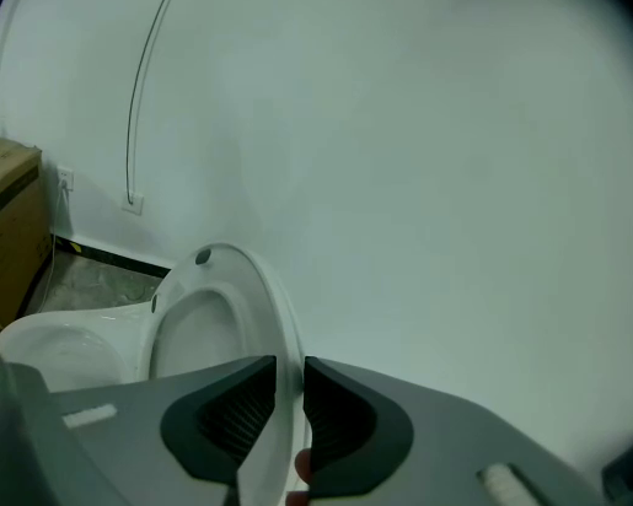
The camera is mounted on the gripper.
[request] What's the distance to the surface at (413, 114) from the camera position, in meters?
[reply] Around 0.407 meters.
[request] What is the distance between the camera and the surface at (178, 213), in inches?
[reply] I'd estimate 25.1 inches.
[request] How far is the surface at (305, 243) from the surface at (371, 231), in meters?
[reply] The distance is about 0.232 meters.
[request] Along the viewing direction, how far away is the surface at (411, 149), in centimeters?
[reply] Around 39.1 centimeters.
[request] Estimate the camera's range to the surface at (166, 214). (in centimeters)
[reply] 61.9 centimeters or so.
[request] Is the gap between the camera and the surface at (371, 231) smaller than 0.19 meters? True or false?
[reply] false
